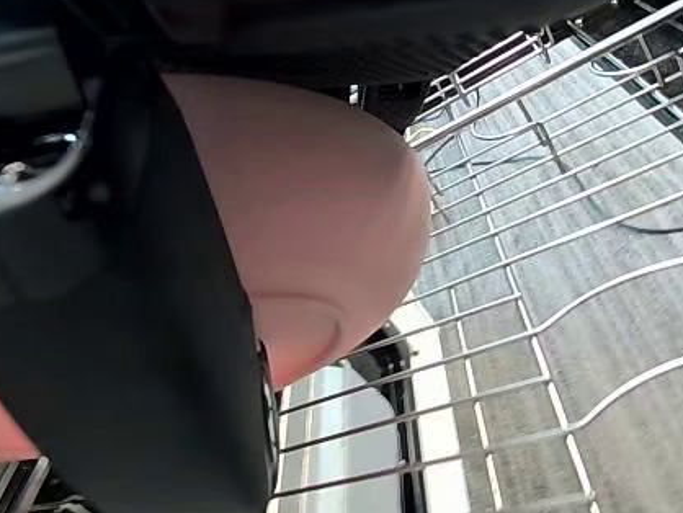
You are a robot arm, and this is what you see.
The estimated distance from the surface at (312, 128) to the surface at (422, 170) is 3.9 cm.
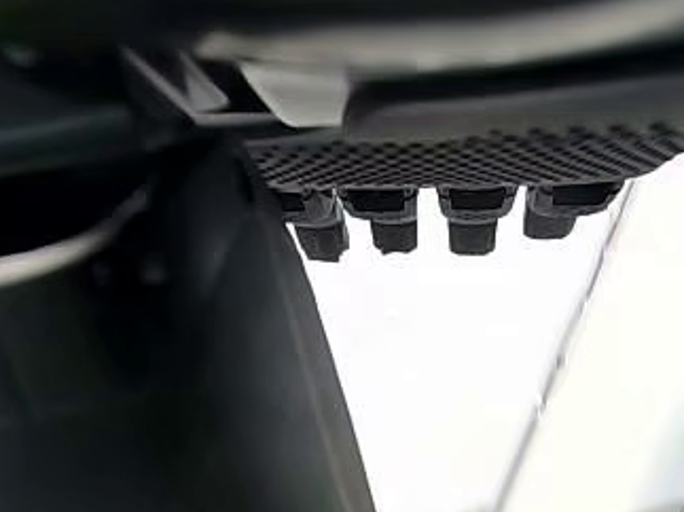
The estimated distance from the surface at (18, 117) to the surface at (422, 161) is 4.2 cm.
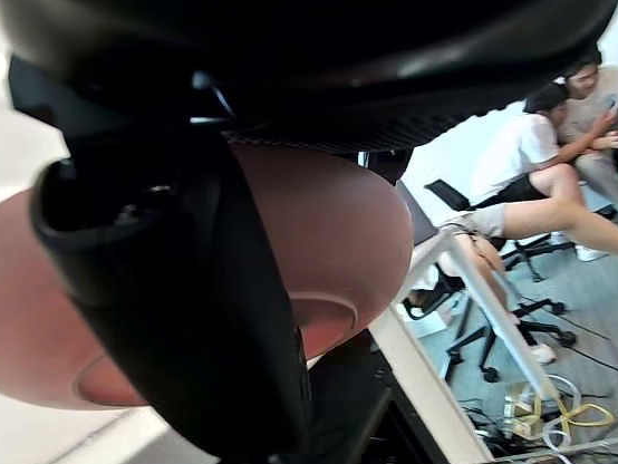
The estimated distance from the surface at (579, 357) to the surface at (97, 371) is 166.2 cm.
